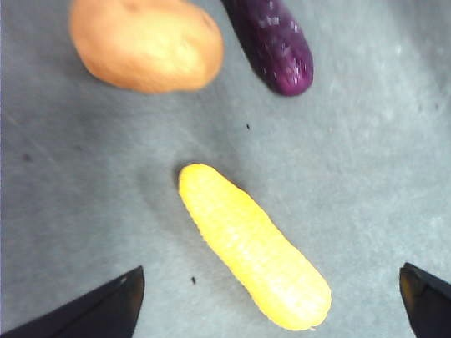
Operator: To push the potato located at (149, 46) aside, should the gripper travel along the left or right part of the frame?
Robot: left
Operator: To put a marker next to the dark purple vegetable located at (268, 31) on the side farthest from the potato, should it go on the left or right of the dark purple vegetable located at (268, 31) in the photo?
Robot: right
